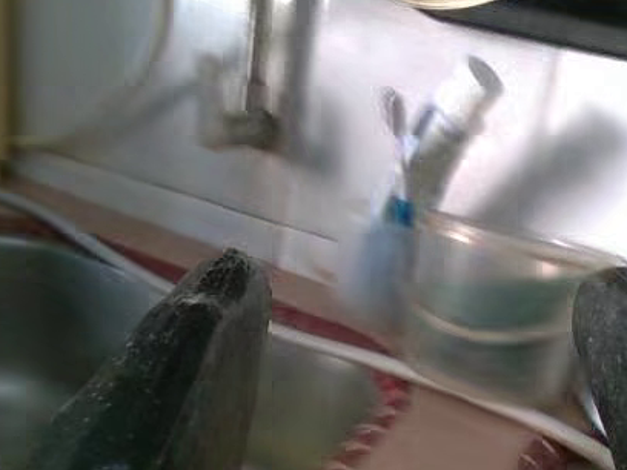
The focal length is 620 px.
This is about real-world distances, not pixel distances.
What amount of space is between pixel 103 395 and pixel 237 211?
48.1 centimetres

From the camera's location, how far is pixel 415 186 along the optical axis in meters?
0.39

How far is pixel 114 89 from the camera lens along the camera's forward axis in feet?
1.91

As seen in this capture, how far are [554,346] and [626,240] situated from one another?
118mm

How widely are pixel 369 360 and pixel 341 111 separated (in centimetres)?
19.8

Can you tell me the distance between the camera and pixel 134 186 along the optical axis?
591 millimetres

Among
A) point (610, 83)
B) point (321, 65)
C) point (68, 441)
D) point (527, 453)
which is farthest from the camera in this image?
point (321, 65)

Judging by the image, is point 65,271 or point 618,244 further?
point 65,271

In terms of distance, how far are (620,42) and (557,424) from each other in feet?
0.75

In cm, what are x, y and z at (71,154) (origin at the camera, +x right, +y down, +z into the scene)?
(-23.4, -7.8, 62.1)

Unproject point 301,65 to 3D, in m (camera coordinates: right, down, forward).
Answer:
(-0.009, -0.132, 0.487)

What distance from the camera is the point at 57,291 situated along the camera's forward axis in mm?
523

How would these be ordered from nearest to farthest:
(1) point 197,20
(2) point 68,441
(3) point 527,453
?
(2) point 68,441 → (3) point 527,453 → (1) point 197,20

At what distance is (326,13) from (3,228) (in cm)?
31.9

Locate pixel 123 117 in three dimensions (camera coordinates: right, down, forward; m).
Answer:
(-0.172, -0.107, 0.580)

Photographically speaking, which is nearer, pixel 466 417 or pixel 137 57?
pixel 466 417

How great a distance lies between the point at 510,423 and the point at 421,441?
2.38 inches

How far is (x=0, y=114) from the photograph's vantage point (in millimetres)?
621

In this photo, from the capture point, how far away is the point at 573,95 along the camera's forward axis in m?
0.39

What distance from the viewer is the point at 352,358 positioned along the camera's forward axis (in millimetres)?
388

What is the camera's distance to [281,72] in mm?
495

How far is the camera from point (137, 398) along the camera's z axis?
0.206 ft

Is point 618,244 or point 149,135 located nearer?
point 618,244
